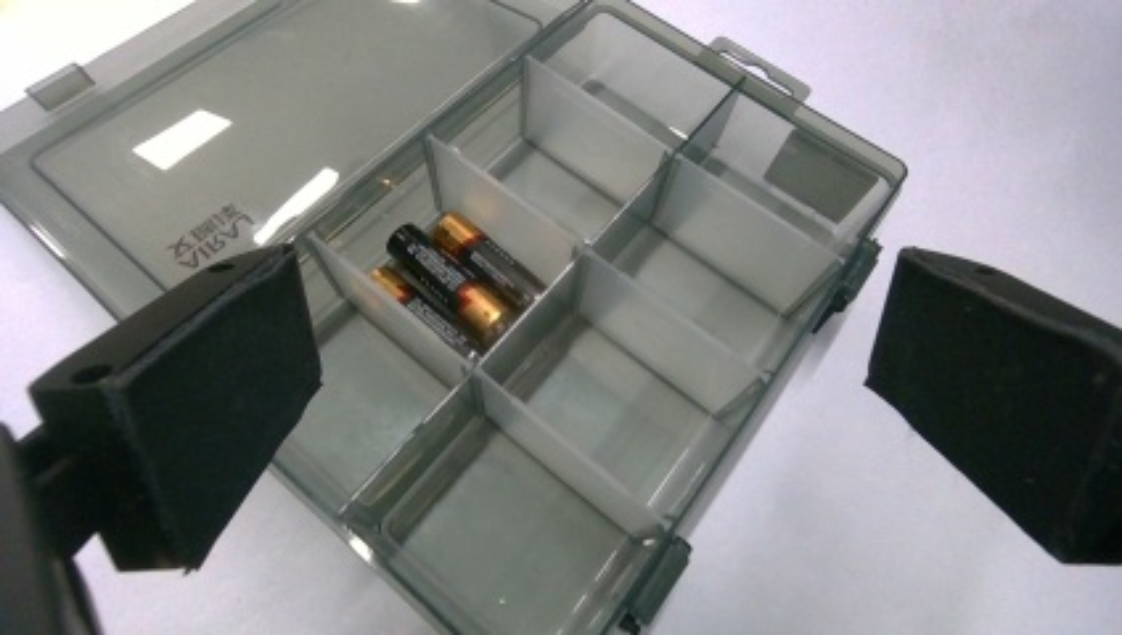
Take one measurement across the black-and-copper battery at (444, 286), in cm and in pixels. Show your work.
Real size ≈ 1.4 cm
Opposite edges: (434, 299), (462, 267)
Size in the image = sqrt((462 - 434)^2 + (299 - 267)^2) = 43 px
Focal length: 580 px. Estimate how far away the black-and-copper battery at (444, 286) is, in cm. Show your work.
Distance from the camera = focal length * real size / size in the image = 580 * 1.4 / 43 = 18.9 cm
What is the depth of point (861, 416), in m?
0.198
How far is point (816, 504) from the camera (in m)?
0.184
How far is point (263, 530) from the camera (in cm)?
16.8
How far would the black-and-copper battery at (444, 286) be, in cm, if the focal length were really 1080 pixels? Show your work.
Distance from the camera = focal length * real size / size in the image = 1080 * 1.4 / 43 = 35.2 cm
